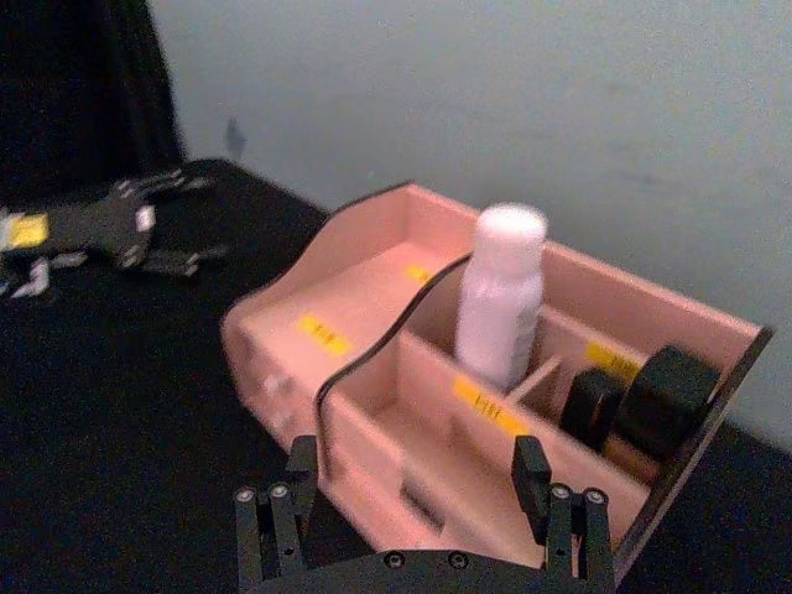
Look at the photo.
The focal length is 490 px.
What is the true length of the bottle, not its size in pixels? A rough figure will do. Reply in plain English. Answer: Approximately 98 millimetres.
